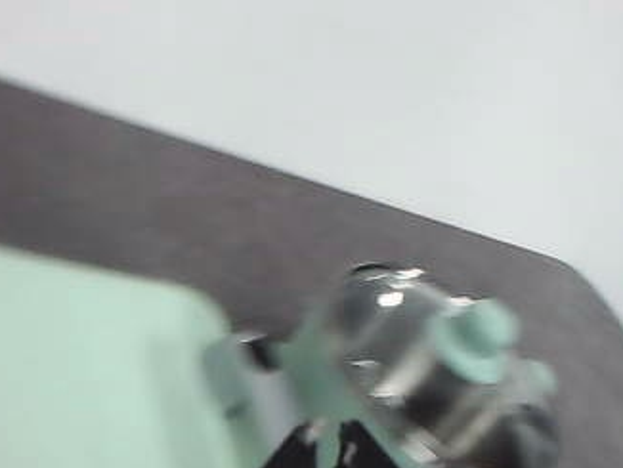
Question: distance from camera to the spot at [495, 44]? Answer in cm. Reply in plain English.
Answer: The z-distance from the camera to the spot at [495, 44] is 89.1 cm.

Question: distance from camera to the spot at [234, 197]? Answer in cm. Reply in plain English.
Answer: The z-distance from the camera to the spot at [234, 197] is 79.6 cm.

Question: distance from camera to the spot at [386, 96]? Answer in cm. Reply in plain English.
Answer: The z-distance from the camera to the spot at [386, 96] is 88.5 cm.

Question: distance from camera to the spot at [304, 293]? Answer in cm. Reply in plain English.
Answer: The z-distance from the camera to the spot at [304, 293] is 74.2 cm.

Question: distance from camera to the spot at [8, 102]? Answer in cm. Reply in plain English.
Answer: The z-distance from the camera to the spot at [8, 102] is 70.3 cm.

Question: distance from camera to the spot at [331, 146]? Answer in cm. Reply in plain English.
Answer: The z-distance from the camera to the spot at [331, 146] is 90.3 cm.

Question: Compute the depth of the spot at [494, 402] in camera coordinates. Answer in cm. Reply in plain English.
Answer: From the viewpoint of this photo, the spot at [494, 402] is 49.3 cm away.

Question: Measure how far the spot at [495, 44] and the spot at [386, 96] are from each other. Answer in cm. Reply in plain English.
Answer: Measured in 3D, the distance from the spot at [495, 44] to the spot at [386, 96] is 12.5 cm.

